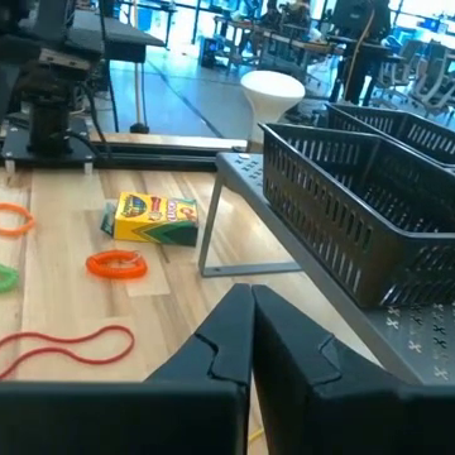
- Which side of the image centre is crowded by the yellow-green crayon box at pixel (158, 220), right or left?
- Left
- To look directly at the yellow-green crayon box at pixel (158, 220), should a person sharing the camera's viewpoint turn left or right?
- Left
